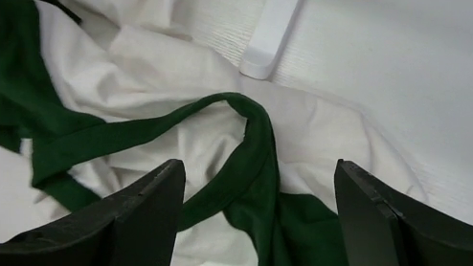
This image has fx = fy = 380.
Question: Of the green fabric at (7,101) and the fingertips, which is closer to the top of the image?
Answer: The green fabric at (7,101) is closer to the top edge than the fingertips.

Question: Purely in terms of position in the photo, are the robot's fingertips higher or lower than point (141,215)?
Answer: In the photo, the robot's fingertips appear higher than point (141,215).

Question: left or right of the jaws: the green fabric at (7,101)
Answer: From what I can see, left.

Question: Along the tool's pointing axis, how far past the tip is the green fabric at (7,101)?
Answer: 13.9cm ahead.

